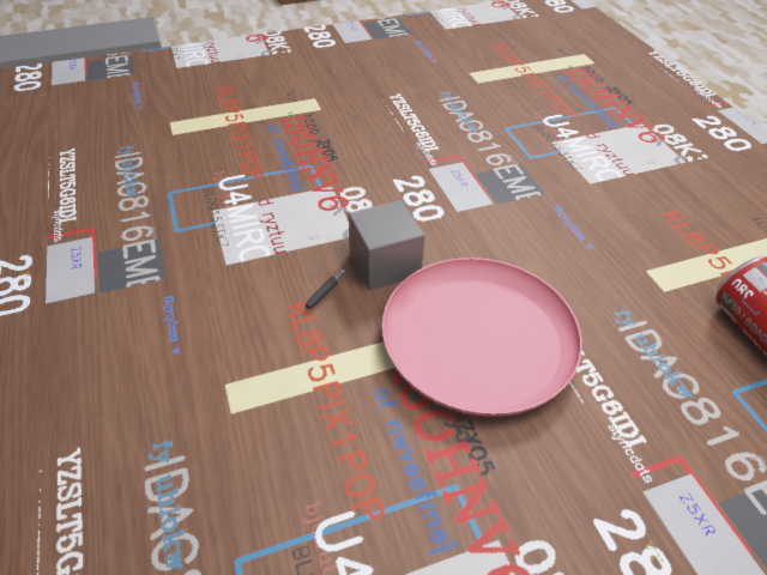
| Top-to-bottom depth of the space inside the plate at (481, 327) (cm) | 1.3 cm |
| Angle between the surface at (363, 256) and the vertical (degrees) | 0 degrees |
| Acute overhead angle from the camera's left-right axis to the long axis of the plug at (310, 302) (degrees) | 56 degrees |
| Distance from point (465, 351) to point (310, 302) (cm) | 12.5 cm |
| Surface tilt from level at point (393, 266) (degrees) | 90 degrees |
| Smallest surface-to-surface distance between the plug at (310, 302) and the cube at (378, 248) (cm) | 1.1 cm |
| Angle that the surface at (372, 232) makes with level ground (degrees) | 0 degrees |
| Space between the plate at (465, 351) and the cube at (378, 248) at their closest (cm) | 0.6 cm |
